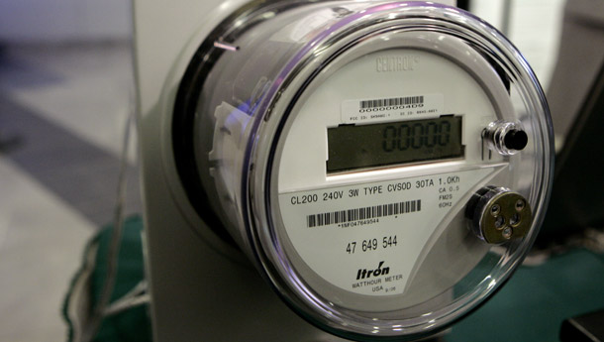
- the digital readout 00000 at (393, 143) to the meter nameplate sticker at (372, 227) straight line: 4.6 cm
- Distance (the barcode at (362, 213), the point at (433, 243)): 4.6 cm
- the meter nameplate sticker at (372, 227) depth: 46.7 cm
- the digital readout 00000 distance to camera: 46.6 cm
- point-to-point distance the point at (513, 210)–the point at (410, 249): 5.9 cm
